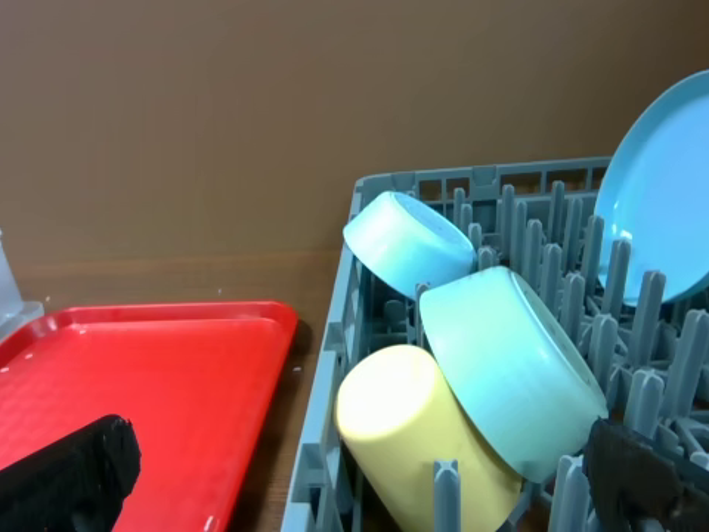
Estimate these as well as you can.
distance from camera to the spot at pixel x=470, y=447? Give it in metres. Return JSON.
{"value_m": 0.217}
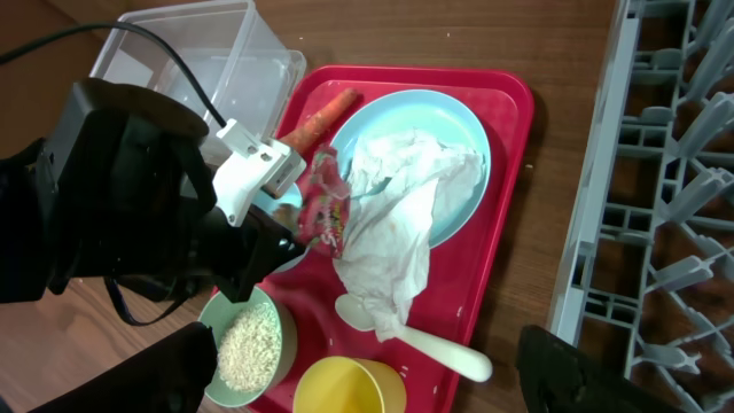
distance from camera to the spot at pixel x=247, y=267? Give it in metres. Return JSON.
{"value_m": 0.284}
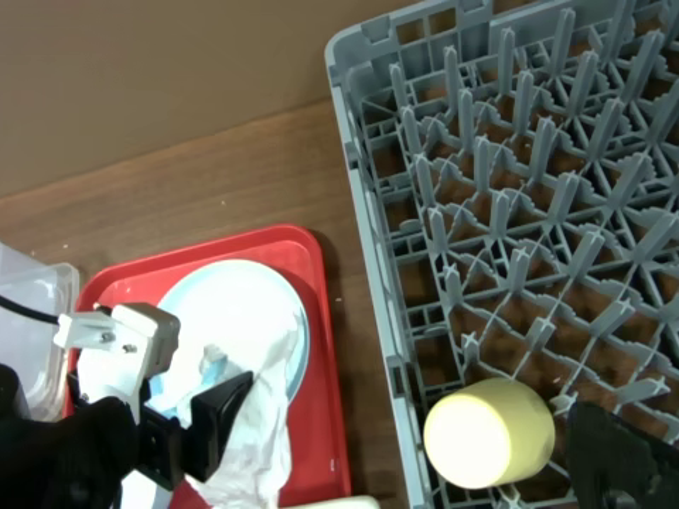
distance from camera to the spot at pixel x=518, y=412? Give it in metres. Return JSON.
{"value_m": 0.300}
